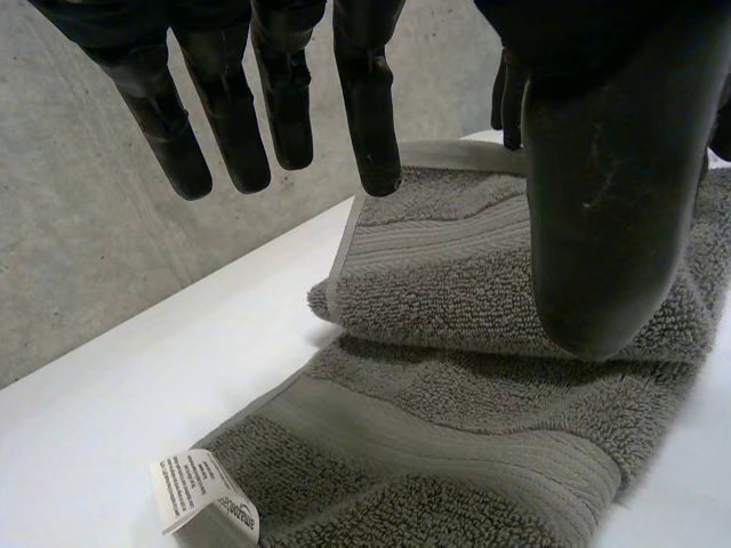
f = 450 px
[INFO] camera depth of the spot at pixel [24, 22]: 508 millimetres
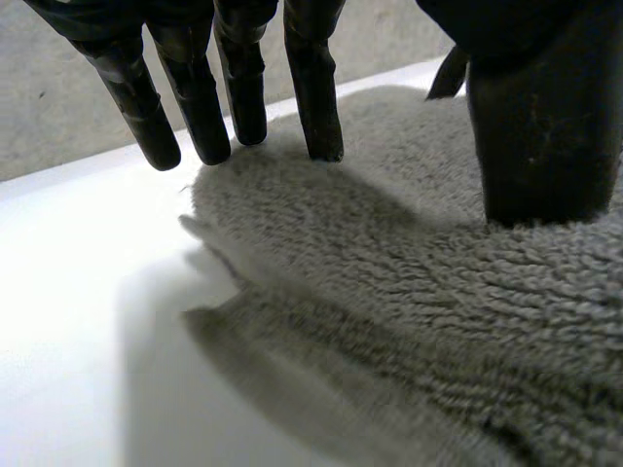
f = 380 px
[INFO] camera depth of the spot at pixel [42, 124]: 557 millimetres
